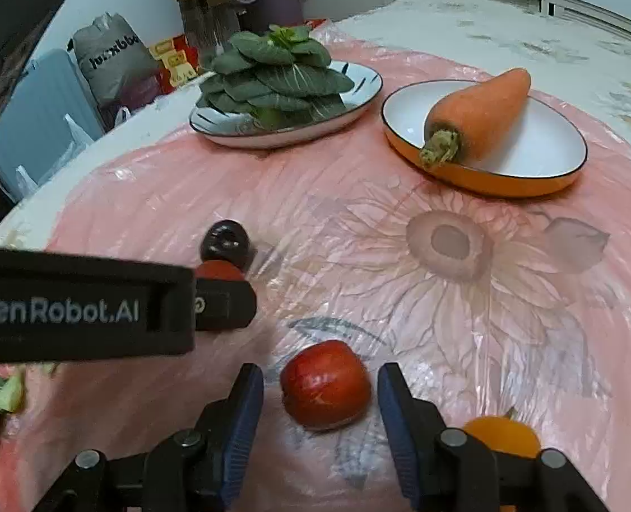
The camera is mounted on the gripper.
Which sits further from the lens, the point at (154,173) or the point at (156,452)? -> point at (154,173)
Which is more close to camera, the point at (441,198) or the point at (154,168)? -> point at (441,198)
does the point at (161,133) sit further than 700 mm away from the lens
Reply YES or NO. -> NO
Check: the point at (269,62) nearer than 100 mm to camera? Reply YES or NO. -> NO
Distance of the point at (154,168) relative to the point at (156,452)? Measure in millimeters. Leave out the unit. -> 267
